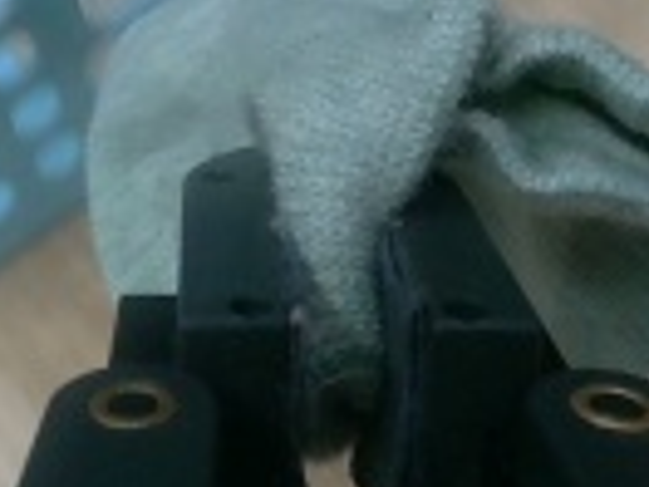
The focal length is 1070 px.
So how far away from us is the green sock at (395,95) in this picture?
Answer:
9.8 centimetres.
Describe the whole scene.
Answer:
A close, blurry view looks along a black gripper whose jaws are closed on a fold of soft, pale grey-green fabric. The rest of the fabric spreads out behind the jaws over a light brown surface. A dark object with rows of blue spots is partly visible in the upper left corner.
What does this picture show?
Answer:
A black two-fingered gripper is pinching a piece of pale grey-green fabric above a wooden-looking surface.
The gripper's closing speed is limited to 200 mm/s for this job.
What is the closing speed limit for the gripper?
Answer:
The closing speed limit is 200 mm/s.
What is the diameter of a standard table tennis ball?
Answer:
A standard table tennis ball is 40 mm in diameter.
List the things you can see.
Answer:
I can see a pale grey-green cloth item, black gripper jaws with brass-coloured rings, a light brown surface, and part of a dark object with blue spots.
